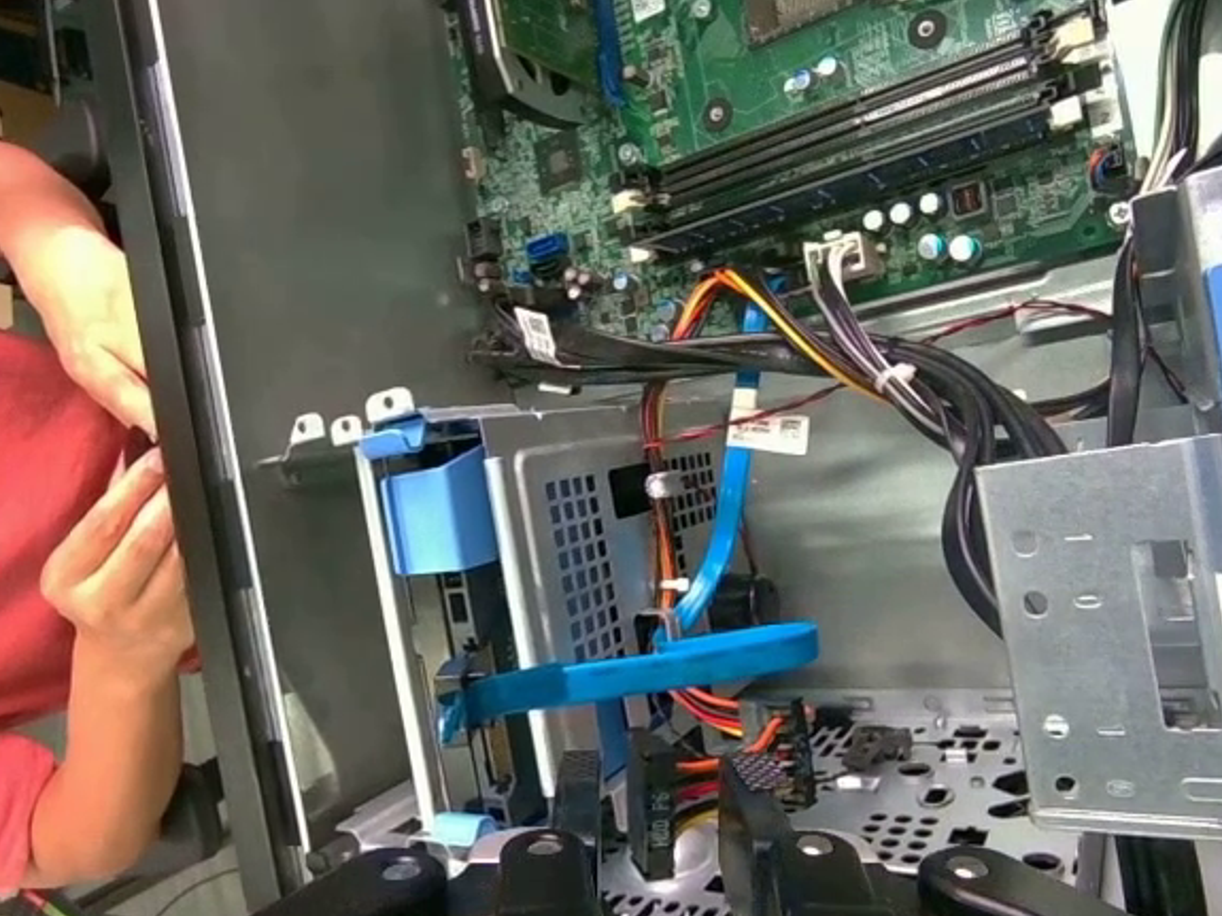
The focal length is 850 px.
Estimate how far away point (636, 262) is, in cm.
32.7
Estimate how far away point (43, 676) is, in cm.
67.4
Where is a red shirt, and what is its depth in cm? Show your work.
Location: (26, 449)
Endpoints: (29, 341), (29, 861)
Size in pixels = 861 − 341 = 520 px
Actual size ≈ 40.5 cm
Distance from the camera = focal length × actual size ÷ size in pixels = 850 × 40.5 ÷ 520 = 66.2 cm
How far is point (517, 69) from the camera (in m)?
0.281
